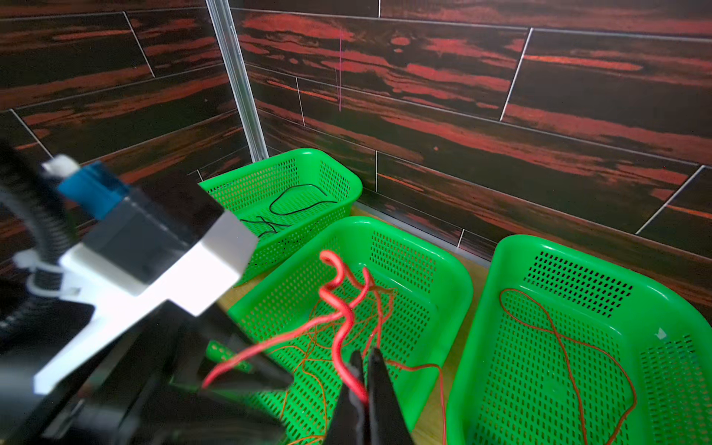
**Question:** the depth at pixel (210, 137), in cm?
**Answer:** It's 71.6 centimeters away.

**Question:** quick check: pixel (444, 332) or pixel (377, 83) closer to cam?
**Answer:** Should be pixel (444, 332).

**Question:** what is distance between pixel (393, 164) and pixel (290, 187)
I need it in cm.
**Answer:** Around 30.3 centimeters, point to point.

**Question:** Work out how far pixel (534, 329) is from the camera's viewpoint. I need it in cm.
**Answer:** Somewhere near 41.6 centimeters.

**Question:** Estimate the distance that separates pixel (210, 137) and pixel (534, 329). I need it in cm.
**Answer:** Around 88.0 centimeters, point to point.

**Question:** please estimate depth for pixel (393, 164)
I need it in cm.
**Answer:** The depth is 55.4 centimeters.

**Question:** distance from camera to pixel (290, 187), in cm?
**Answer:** Maybe 69.1 centimeters.

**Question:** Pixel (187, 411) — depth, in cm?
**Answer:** Somewhere near 11.9 centimeters.

